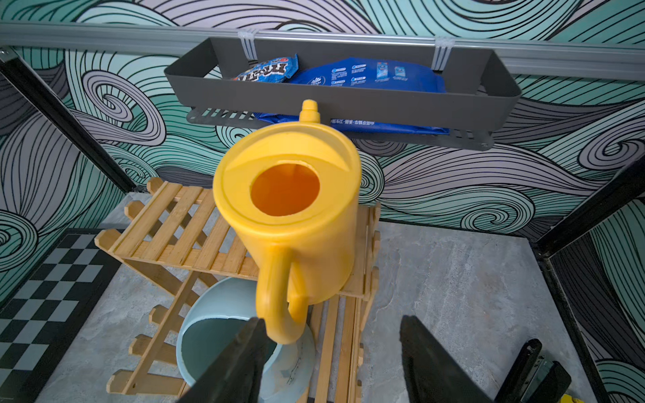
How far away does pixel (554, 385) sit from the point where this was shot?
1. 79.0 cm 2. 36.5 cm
2
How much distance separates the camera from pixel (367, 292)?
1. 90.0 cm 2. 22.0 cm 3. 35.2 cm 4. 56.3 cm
2
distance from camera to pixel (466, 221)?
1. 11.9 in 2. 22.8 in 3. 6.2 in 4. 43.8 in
2
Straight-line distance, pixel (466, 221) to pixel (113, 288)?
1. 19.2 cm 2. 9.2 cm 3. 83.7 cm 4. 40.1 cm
3
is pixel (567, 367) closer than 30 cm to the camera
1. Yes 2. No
2
